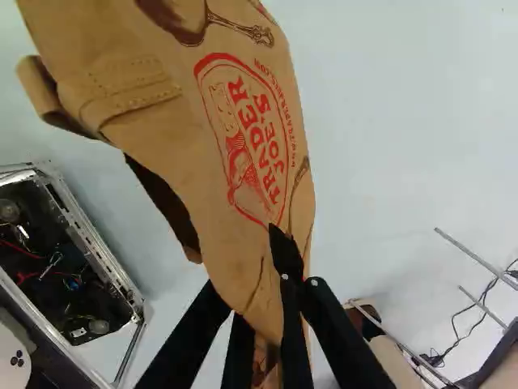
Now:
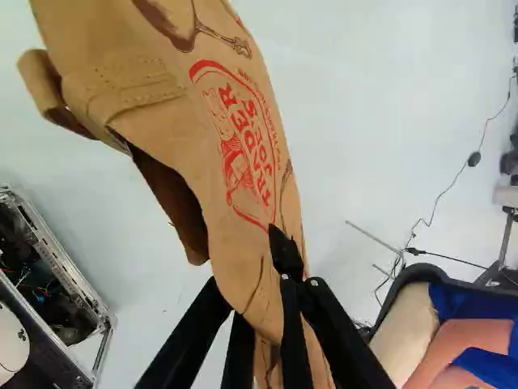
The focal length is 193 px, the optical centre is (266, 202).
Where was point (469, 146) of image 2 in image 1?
out of view
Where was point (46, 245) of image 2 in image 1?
[78, 230]
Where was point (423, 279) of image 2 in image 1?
out of view
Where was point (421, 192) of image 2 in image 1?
out of view
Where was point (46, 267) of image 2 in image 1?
[79, 252]
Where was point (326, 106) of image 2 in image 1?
[438, 59]
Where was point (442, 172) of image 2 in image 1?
out of view
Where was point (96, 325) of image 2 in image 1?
[130, 316]
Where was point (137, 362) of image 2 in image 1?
hidden
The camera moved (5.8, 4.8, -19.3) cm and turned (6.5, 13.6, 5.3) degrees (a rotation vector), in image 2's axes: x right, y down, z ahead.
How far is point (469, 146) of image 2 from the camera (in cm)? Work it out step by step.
Match in image 1: out of view, so can't triangulate
Depth ≈ 181.5 cm
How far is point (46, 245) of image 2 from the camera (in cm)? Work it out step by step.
Match in image 1: (78, 230)
Lens distortion: too large to triangulate
Depth ≈ 56.5 cm
